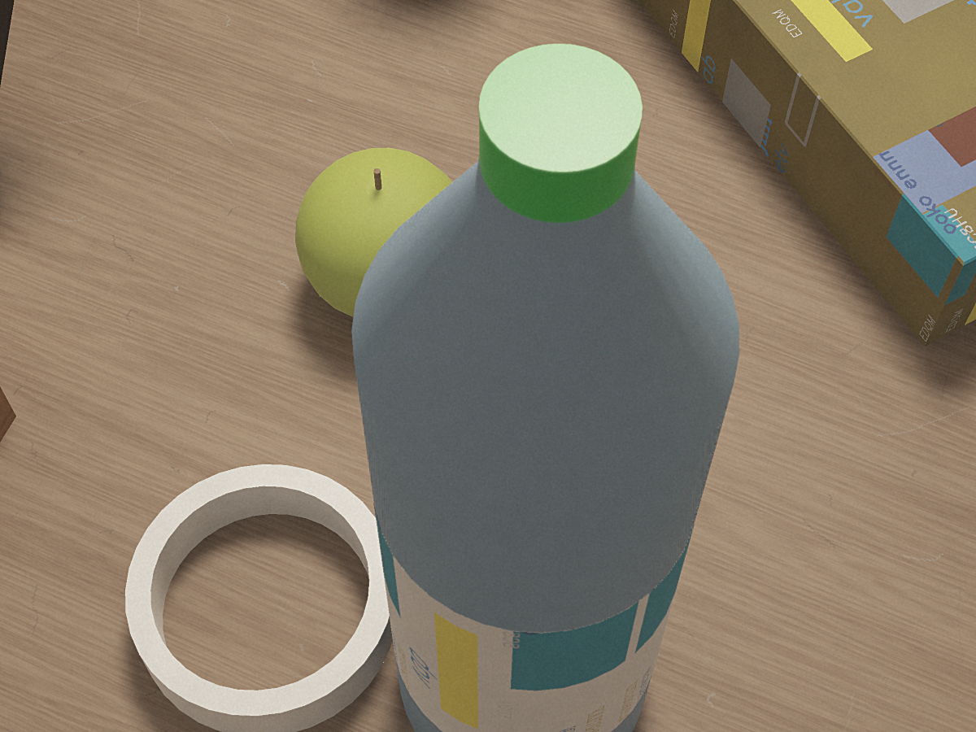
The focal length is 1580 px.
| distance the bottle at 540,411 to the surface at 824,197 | 14 inches |
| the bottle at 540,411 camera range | 13 inches |
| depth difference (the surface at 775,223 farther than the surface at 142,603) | 4 inches |
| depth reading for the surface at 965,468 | 24 inches |
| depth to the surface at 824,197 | 25 inches |
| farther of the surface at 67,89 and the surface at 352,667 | The surface at 67,89 |
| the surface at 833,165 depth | 25 inches |
